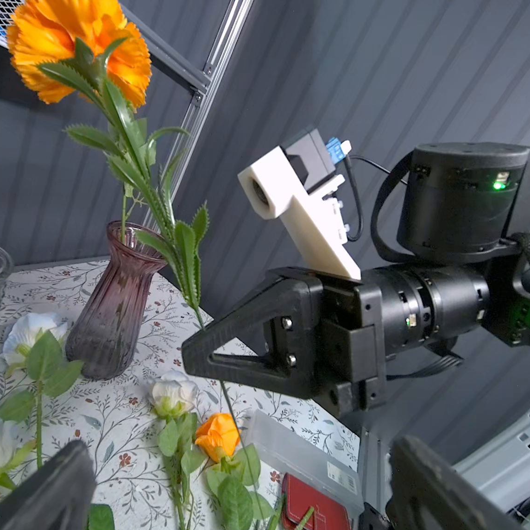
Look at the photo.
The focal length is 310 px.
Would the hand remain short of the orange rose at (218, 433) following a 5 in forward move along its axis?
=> Yes.
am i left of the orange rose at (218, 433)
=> No.
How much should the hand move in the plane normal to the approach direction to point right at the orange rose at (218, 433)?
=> Left: 1.1 in; down: 11.7 in.
